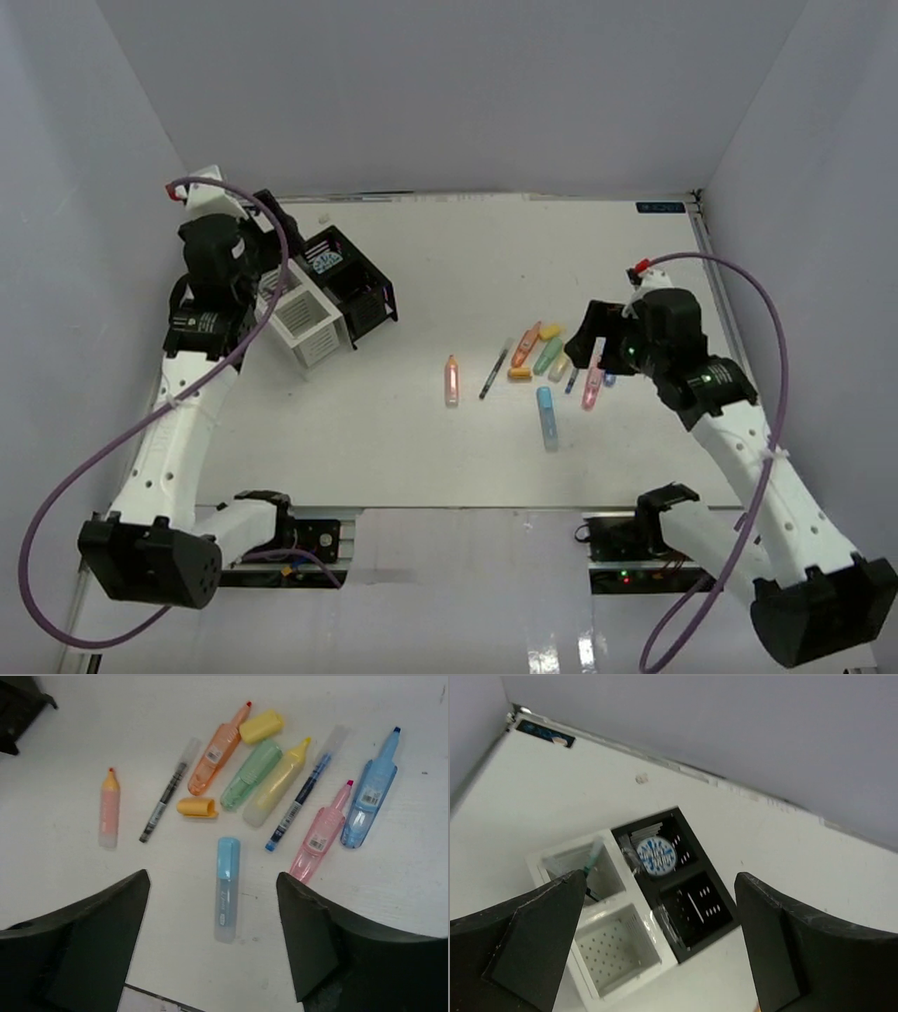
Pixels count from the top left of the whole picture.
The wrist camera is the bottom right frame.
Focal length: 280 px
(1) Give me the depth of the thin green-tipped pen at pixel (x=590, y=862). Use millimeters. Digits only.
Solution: 343
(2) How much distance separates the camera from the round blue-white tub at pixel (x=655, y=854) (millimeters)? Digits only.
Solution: 400
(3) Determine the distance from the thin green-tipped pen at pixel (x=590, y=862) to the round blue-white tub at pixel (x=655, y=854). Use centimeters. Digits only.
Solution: 9.7
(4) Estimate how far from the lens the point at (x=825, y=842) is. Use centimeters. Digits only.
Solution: 65.2
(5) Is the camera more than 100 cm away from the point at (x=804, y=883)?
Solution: no
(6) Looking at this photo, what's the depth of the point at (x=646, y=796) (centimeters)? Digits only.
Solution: 55.4
